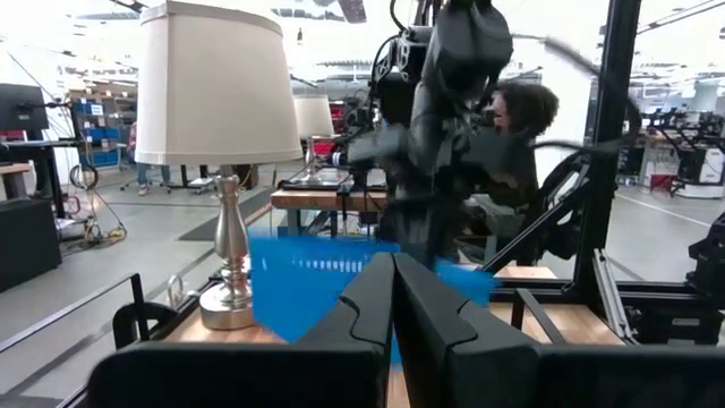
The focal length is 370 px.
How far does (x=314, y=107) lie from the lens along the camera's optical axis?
1983 mm

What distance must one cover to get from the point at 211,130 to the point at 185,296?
38.2 centimetres

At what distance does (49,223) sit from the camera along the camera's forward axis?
291.0cm

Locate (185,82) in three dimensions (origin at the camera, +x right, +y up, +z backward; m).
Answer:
(-0.233, 0.162, -0.473)

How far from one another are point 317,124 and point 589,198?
1550 mm

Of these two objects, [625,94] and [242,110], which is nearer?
[242,110]

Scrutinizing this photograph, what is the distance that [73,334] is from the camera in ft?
7.05

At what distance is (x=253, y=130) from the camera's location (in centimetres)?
52.5

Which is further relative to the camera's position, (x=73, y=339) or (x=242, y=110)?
(x=73, y=339)

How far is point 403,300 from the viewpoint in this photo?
0.277 feet

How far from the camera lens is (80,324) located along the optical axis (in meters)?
2.25

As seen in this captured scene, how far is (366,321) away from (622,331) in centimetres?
70.1

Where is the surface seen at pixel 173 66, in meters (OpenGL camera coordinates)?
(-0.244, 0.180, -0.466)

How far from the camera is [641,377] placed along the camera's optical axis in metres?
0.04

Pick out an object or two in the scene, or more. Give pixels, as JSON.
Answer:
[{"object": "blue basket", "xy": [306, 282]}]

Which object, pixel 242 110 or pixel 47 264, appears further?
pixel 47 264

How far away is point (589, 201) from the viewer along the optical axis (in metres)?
0.65

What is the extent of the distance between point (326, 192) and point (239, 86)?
1424mm
